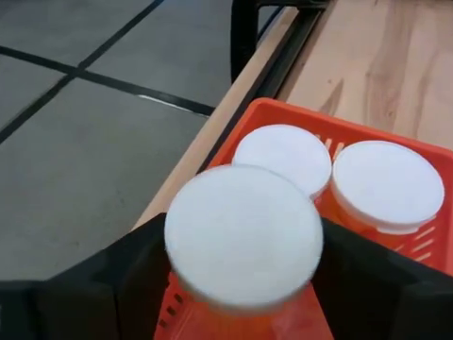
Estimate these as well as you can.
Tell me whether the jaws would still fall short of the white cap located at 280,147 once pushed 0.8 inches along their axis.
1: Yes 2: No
1

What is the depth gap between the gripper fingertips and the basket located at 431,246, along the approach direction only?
0.6 inches.

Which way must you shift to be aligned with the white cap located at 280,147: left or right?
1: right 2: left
1

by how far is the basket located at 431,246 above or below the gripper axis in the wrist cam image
0.7 inches down.

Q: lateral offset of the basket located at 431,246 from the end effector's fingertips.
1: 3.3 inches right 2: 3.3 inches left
1

